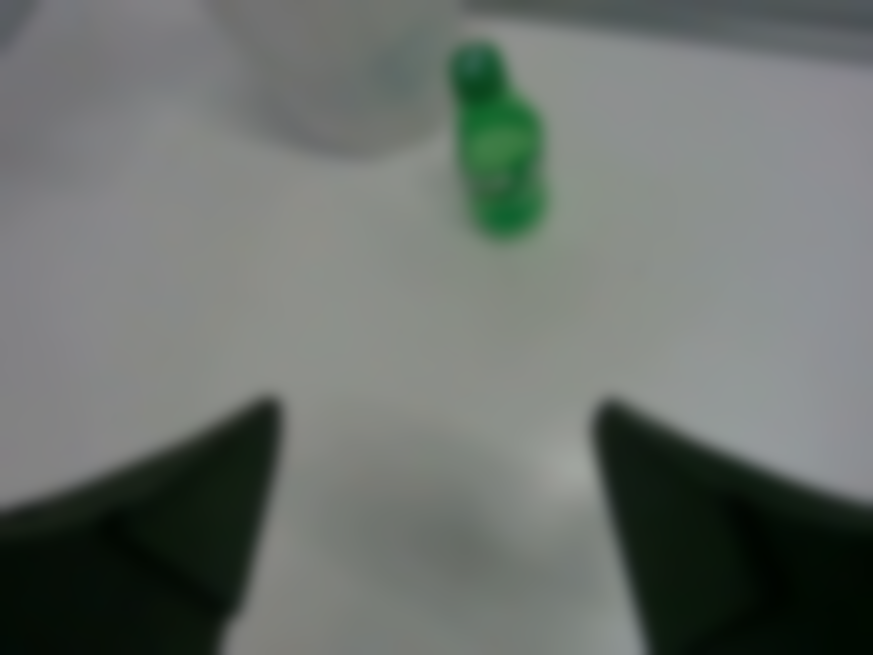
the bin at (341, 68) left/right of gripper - Left.
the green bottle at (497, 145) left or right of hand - Right.
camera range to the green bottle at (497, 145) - 0.33 m.
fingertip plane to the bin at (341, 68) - 0.30 m.
